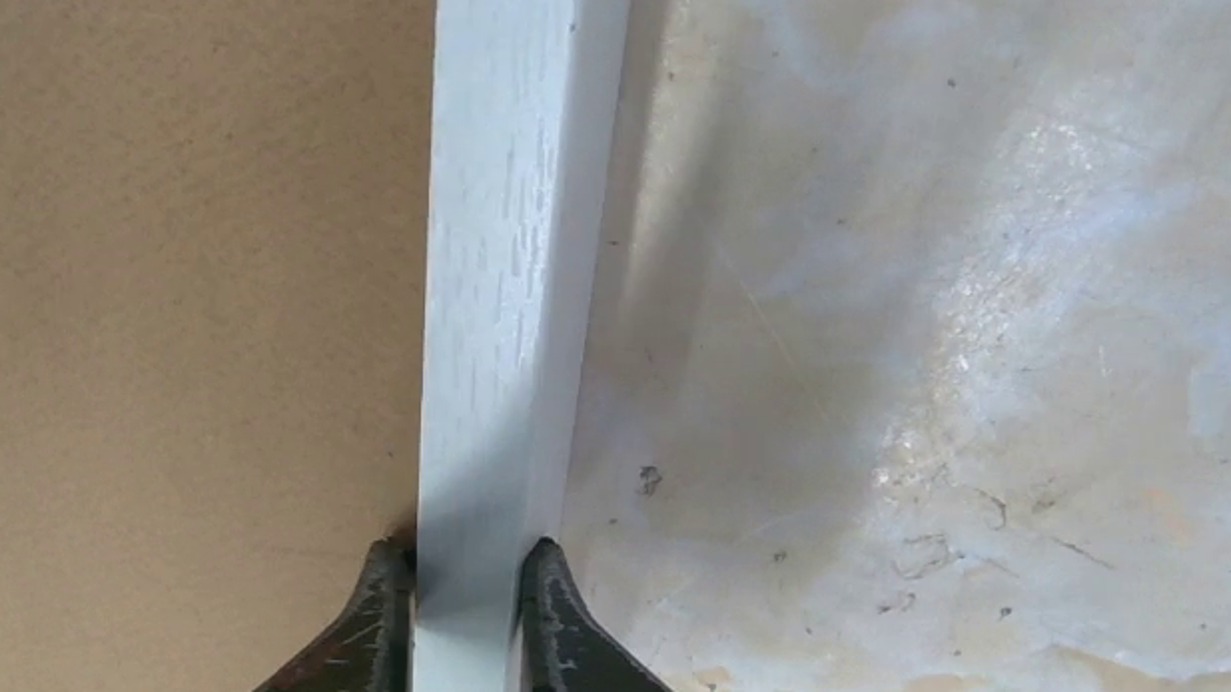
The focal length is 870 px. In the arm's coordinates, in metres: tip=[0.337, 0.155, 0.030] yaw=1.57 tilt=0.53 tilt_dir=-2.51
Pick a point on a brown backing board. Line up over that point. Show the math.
Brown backing board: at (38, 174)
Going straight down, the gripper lands at: (509, 511)
Gap right in the picture ≈ -0.074 m
Gap up in the picture ≈ 0.061 m
Picture right, in the arm's axes = (cos(yaw), sin(yaw)) = (cos(1.57), sin(1.57)) = (0.001, 1.000)
Picture up, in the arm's axes = (-sin(yaw), cos(yaw)) = (-1.000, 0.001)
Move = gap right * picture right + gap up * picture up = -0.074 * (0.001, 1.000) + 0.061 * (-1.000, 0.001) = (-0.061, -0.074) m
Goal = tip + move = (0.337, 0.155) + (-0.061, -0.074) = (0.276, 0.081) m
Distance to move = sqrt((-0.061)^2 + (-0.074)^2) = 0.096 m
Lined up to begin with (within 0.02 m)? 0.096 >= 0.02, so no
